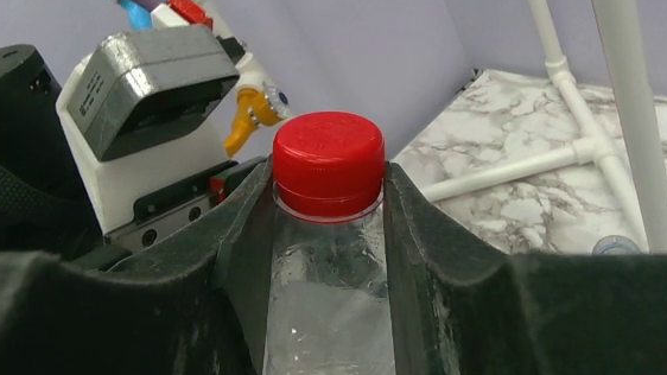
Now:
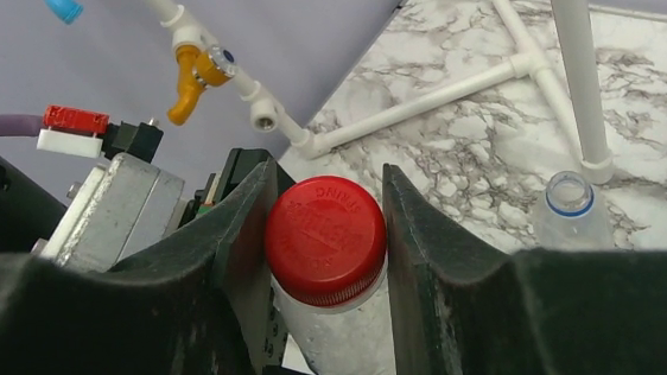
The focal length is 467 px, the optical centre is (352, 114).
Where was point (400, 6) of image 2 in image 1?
[464, 88]
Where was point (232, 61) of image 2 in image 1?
[285, 103]
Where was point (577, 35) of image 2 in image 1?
[635, 98]
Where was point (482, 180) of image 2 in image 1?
hidden
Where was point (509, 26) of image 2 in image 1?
[574, 112]
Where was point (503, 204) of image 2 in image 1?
hidden
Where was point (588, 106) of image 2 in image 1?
[651, 184]
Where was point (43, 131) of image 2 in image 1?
moved
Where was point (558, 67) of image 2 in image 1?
[624, 154]
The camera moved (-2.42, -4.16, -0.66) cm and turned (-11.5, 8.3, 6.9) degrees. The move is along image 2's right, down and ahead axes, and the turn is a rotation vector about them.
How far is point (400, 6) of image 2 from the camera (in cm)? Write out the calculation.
In image 1: (464, 88)
Lens distortion: small
Corrected for the turn = (464, 88) rotated by (11.5, -8.3, -6.9) degrees = (387, -16)
Shift in y = -16 - 6 = -22 px
Pixels from centre = -16 - 114 = -130 px
Depth = (focal length * move down - pixels from centre * move ahead) / shift = (467 * (-4.16) - (-130) * (-0.66)) / (-22) = (-1942.72 - 85.8) / (-22) = -2028.52 / (-22) = 92.2 cm
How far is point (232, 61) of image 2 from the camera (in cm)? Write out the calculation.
In image 1: (285, 103)
Lens distortion: small
Corrected for the turn = (285, 103) rotated by (11.5, -8.3, -6.9) degrees = (205, 19)
Shift in y = 19 - 61 = -42 px
Pixels from centre = 19 - 114 = -95 px
Depth = (focal length * move down - pixels from centre * move ahead) / shift = (467 * (-4.16) - (-95) * (-0.66)) / (-42) = (-1942.72 - 62.7) / (-42) = -2005.42 / (-42) = 47.7 cm
